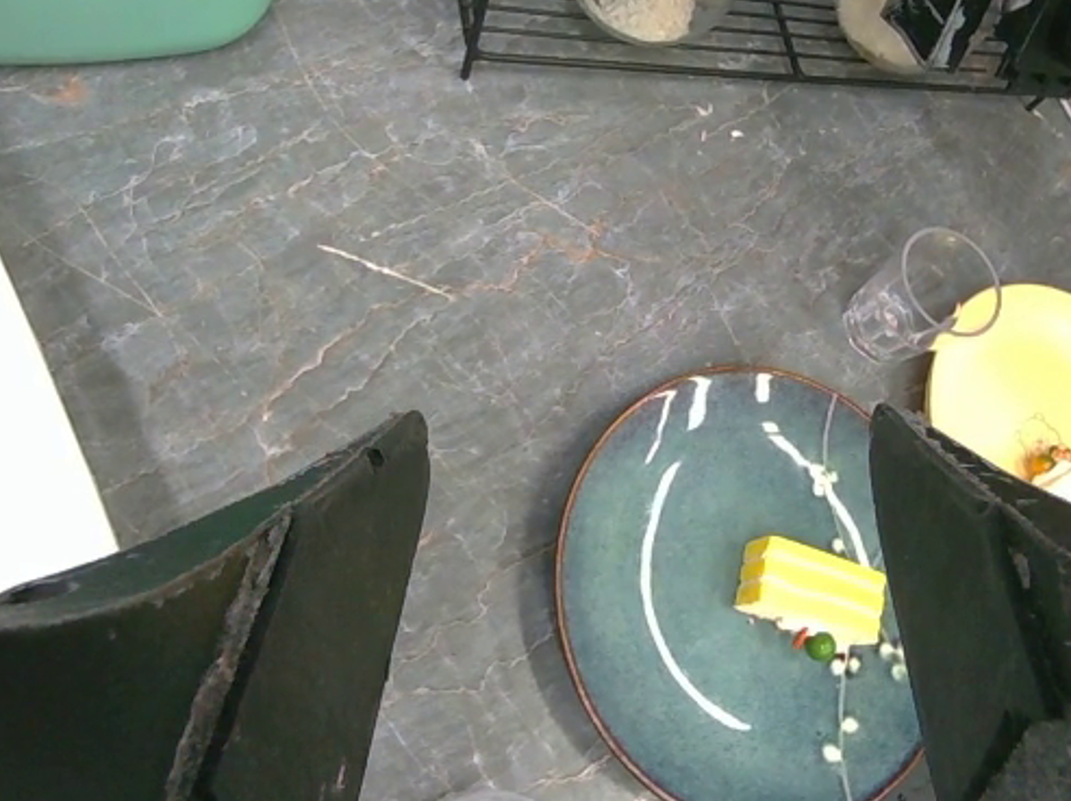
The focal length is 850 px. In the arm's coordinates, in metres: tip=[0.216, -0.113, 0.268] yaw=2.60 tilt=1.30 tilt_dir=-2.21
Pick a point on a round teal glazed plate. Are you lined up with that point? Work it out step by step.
Round teal glazed plate: at (720, 715)
Where the gripper would land if it went straight down: (456, 592)
Gap right in the picture ≈ 0.121 m
Gap up in the picture ≈ -0.051 m
Picture right, in the arm's axes = (cos(yaw), sin(yaw)) = (cos(2.60), sin(2.60)) = (-0.857, 0.516)
Picture up, in the arm's axes = (-sin(yaw), cos(yaw)) = (-0.516, -0.857)
Move = gap right × picture right + gap up × picture up = 0.121 × (-0.857, 0.516) + (-0.051) × (-0.516, -0.857) = (-0.077, 0.106) m
New position = tip + move = (0.216, -0.113) + (-0.077, 0.106) = (0.139, -0.007) m
Length of the move = √((-0.077)² + 0.106²) = 0.131 m
Lined up (within 0.02 m)? 0.131 ≥ 0.02, so no
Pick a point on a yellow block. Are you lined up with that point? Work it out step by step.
Yellow block: at (802, 589)
Where the gripper would land if it went straight down: (456, 592)
Gap right in the picture ≈ 0.154 m
Gap up in the picture ≈ 0.003 m
Picture right, in the arm's axes = (cos(yaw), sin(yaw)) = (cos(2.60), sin(2.60)) = (-0.857, 0.516)
Picture up, in the arm's axes = (-sin(yaw), cos(yaw)) = (-0.516, -0.857)
Move = gap right × picture right + gap up × picture up = 0.154 × (-0.857, 0.516) + 0.003 × (-0.516, -0.857) = (-0.134, 0.077) m
New position = tip + move = (0.216, -0.113) + (-0.134, 0.077) = (0.082, -0.036) m
Length of the move = √((-0.134)² + 0.077²) = 0.155 m
Lined up (within 0.02 m)? 0.155 ≥ 0.02, so no
